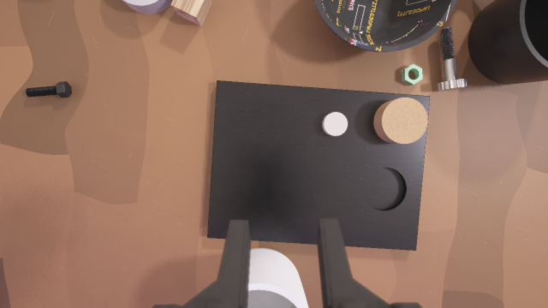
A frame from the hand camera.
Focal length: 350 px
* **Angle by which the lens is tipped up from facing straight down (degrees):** 3 deg
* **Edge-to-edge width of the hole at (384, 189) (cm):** 4.1cm
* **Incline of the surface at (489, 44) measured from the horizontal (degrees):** 86 deg
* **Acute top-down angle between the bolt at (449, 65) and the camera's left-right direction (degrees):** 82 deg
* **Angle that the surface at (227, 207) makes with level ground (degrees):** 0 deg
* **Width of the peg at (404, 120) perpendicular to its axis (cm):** 3.9cm
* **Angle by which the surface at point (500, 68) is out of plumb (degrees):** 4 deg
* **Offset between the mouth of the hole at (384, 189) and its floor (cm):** 0.7cm
